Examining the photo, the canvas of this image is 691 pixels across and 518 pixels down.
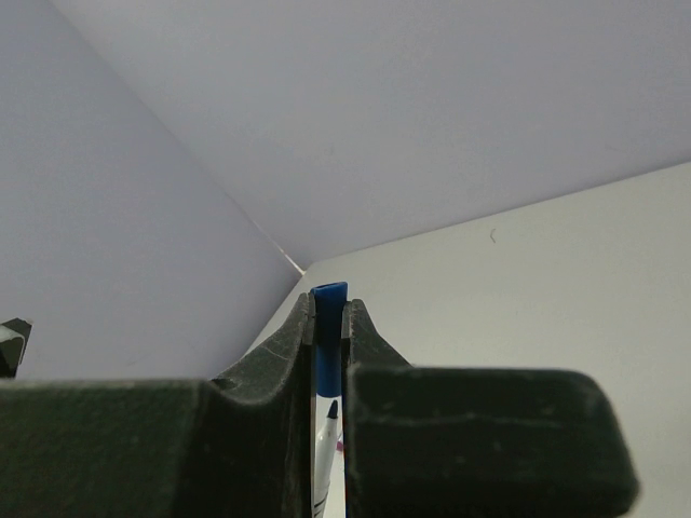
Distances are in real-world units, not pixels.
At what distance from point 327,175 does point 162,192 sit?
34.3 centimetres

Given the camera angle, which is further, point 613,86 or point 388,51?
point 388,51

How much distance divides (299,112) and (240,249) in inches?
14.45

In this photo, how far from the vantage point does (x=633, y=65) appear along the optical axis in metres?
0.45

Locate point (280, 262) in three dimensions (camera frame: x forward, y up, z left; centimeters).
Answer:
(100.8, -1.6, 17.4)

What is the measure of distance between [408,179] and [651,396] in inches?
18.21

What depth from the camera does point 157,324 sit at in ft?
2.60

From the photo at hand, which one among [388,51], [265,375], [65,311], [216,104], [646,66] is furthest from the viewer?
[216,104]

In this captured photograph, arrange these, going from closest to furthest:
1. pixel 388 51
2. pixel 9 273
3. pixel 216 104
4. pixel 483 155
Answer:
pixel 388 51 → pixel 483 155 → pixel 9 273 → pixel 216 104

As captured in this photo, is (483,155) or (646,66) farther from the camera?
(483,155)

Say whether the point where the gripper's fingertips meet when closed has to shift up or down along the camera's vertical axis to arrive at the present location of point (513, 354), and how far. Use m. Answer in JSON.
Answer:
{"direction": "down", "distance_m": 0.084}

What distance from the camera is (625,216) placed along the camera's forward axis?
48.2cm

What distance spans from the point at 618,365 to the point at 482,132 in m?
0.35

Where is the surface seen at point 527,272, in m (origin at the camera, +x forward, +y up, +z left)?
(0.513, -0.020, -0.210)

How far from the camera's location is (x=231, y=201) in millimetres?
948

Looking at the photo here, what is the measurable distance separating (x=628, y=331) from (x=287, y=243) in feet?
2.40

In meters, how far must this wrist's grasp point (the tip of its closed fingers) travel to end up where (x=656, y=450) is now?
0.28

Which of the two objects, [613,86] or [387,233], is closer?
[613,86]

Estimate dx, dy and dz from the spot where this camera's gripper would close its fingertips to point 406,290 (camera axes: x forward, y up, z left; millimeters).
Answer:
(500, -36, -84)

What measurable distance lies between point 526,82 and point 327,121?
30.7cm

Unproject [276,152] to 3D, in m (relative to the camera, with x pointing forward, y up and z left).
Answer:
(0.790, 0.192, 0.143)

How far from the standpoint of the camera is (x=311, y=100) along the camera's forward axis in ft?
2.21

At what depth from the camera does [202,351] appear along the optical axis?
33.10 inches

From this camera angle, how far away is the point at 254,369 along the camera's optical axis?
0.08 m

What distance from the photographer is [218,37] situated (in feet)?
2.19

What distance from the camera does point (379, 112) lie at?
63.2 cm

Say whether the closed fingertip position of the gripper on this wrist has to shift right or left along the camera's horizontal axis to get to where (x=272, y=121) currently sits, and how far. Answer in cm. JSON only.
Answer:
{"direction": "left", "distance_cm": 13.8}
